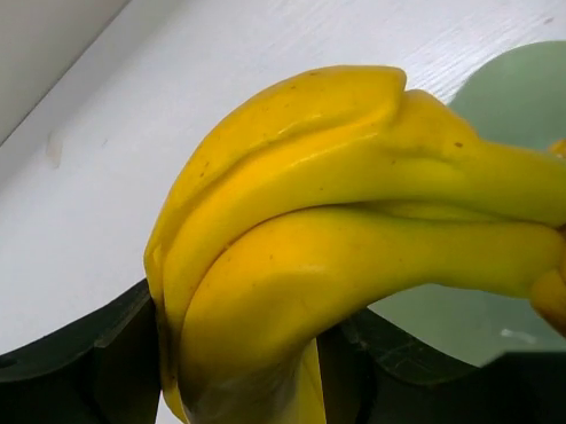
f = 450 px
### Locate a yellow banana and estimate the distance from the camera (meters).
<337, 250>, 0.092 m

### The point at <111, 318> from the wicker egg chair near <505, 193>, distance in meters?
no wicker egg chair in view

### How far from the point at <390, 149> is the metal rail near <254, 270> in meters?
no metal rail visible

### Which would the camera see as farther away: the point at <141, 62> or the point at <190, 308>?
point at <141, 62>

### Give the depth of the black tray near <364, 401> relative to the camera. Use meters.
black tray not found

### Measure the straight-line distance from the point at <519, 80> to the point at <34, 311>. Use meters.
0.481

